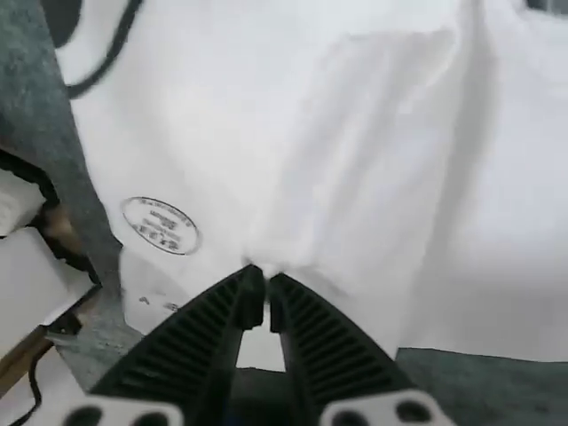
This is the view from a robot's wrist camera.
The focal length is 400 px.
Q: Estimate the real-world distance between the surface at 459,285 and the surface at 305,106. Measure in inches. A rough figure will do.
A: Looks like 4 inches.
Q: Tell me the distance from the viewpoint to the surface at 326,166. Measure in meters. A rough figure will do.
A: It's roughly 0.14 meters from the lens.
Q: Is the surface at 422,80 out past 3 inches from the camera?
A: Yes
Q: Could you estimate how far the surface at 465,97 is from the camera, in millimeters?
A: The depth is 117 millimeters.
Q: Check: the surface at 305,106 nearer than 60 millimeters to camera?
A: No
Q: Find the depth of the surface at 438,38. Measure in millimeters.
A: Around 112 millimeters.
